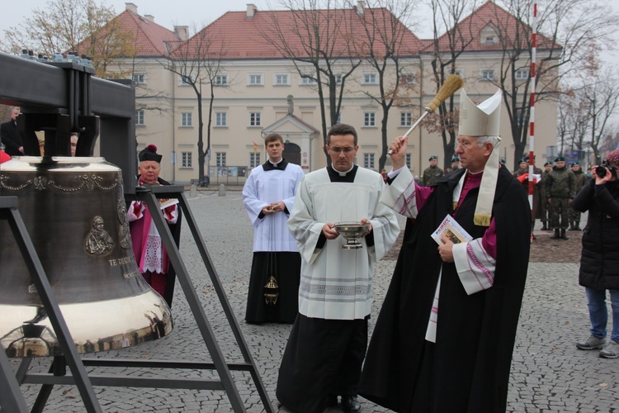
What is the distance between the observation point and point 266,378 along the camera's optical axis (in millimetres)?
5074

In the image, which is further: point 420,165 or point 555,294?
point 420,165

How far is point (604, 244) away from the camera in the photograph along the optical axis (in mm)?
5926

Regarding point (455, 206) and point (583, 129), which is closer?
point (455, 206)

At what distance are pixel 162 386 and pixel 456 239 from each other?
1.62 meters

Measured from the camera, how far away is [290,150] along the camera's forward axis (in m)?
52.7

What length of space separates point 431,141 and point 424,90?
12.9ft

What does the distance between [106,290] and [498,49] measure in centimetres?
5011

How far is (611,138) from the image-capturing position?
79062 millimetres

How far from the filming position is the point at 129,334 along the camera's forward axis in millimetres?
2146

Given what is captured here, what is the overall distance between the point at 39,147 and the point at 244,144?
175 feet

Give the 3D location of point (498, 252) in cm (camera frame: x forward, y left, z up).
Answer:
(335, -94, -23)

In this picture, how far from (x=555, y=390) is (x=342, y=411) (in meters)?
1.62

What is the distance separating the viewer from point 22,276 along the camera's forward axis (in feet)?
7.24

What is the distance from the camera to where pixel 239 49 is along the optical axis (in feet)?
186

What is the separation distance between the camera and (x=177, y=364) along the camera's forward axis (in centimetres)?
346

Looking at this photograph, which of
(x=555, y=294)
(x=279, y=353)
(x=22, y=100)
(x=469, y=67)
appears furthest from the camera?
(x=469, y=67)

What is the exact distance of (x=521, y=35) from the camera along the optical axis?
3869 centimetres

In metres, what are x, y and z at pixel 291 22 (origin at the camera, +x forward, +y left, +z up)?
(55.75, 1.47, 15.22)

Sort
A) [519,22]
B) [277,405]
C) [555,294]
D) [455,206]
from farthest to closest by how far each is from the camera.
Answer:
[519,22]
[555,294]
[277,405]
[455,206]

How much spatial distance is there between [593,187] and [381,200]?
119 inches

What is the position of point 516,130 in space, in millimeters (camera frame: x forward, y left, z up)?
(40094, -12324, 4502)

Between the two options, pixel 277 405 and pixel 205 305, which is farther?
pixel 205 305
